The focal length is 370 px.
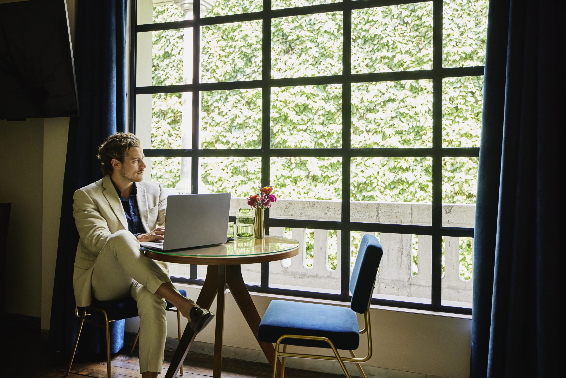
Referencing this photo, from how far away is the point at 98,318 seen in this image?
6.23 feet

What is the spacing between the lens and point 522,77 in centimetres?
173

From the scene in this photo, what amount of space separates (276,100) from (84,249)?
460 cm

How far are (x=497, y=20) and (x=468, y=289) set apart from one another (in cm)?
233

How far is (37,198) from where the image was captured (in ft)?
9.50

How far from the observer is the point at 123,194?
2195 mm

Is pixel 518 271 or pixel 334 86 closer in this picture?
pixel 518 271

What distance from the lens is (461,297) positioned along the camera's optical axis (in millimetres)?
3461

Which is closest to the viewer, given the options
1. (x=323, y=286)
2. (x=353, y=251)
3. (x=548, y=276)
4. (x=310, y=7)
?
(x=548, y=276)

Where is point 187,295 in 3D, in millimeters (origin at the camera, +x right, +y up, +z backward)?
(-631, -702, -2477)

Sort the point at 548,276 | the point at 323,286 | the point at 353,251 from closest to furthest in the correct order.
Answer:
the point at 548,276, the point at 323,286, the point at 353,251

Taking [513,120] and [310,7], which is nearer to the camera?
[513,120]

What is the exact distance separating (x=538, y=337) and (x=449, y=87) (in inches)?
166

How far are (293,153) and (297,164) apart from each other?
10.8 ft

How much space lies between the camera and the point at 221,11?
227 inches

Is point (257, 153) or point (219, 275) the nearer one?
point (219, 275)

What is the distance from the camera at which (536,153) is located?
5.63 ft

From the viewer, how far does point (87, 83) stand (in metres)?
2.47

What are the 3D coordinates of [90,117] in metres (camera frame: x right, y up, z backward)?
(-1.27, 0.47, -2.47)

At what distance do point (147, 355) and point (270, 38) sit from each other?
1.96 m

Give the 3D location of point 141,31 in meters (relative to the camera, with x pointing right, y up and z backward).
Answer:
(-1.02, 1.14, -2.71)

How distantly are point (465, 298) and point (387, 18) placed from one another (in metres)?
4.03

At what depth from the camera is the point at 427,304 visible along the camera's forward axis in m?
2.13
